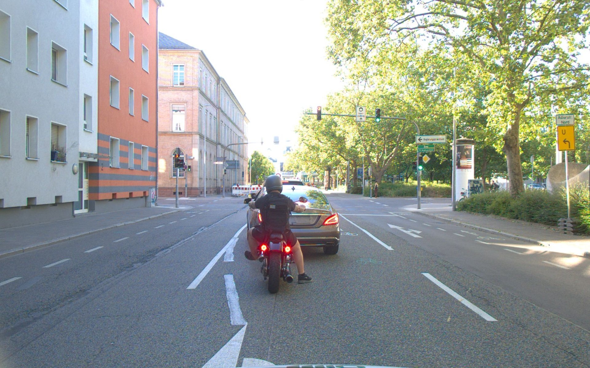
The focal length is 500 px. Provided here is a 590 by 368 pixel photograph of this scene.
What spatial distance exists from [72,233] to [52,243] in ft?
6.15

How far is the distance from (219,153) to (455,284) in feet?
179

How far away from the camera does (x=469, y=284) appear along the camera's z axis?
7688 millimetres

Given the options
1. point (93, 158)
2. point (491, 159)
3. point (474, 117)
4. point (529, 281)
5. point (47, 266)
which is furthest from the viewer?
point (491, 159)

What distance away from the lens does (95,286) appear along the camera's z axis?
24.9 feet

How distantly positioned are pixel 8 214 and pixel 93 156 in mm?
6098

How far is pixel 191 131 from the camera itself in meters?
48.2

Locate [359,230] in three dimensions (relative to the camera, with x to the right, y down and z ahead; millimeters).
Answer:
(1946, 1528, 16018)

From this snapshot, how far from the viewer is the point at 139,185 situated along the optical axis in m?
27.6

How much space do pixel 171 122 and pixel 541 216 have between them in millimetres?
37761

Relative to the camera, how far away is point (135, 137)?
27.0 m

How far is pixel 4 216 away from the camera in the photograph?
48.8 feet

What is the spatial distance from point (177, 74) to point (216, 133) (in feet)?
30.4

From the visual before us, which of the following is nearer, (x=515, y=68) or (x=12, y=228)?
(x=12, y=228)

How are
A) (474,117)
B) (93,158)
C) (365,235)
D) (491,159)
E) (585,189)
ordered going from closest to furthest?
(365,235)
(585,189)
(93,158)
(474,117)
(491,159)

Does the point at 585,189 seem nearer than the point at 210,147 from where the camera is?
Yes

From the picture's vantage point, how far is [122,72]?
81.2 ft

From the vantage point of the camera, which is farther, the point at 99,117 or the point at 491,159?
the point at 491,159

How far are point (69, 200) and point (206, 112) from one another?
3553 cm

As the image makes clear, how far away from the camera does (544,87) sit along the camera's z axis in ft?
68.5

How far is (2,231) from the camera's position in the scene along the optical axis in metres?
14.3

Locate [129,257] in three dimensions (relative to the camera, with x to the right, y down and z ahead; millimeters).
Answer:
(-3605, 1543, 10480)

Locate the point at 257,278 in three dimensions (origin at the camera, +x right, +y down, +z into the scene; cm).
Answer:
(-61, 136, 723)
